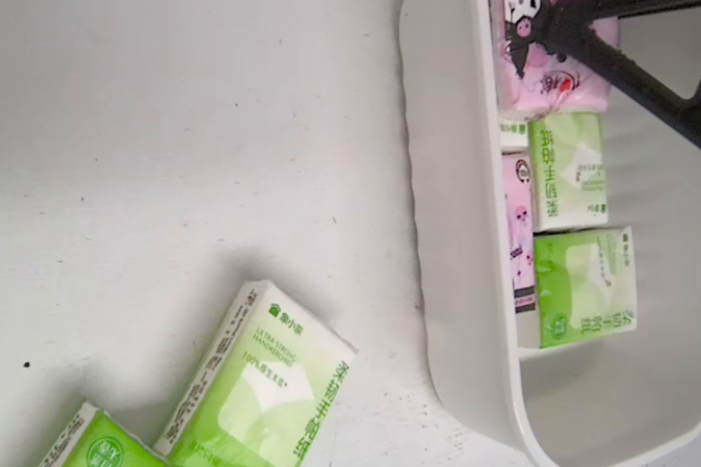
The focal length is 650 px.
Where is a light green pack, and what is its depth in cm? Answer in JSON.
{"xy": [242, 429], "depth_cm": 24.2}
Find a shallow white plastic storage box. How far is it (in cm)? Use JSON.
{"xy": [627, 377], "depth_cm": 34.8}
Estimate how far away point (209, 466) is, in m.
0.237
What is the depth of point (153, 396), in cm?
25.7
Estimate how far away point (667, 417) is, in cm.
32.3
